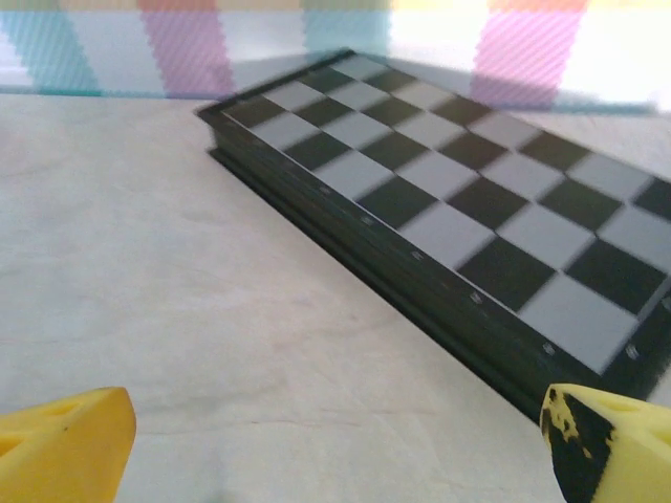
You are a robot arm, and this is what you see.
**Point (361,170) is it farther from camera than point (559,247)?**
yes

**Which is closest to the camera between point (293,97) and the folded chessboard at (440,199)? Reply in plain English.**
Depth-wise, of point (293,97) and the folded chessboard at (440,199), the nearer is the folded chessboard at (440,199).

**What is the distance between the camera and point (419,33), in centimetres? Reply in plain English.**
Measured from the camera, point (419,33) is 40.8 cm away.

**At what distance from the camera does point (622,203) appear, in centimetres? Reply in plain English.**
The photo places point (622,203) at a depth of 25.3 cm.

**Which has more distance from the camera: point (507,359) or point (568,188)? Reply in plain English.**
Seen from the camera, of point (568,188) and point (507,359) the further one is point (568,188).

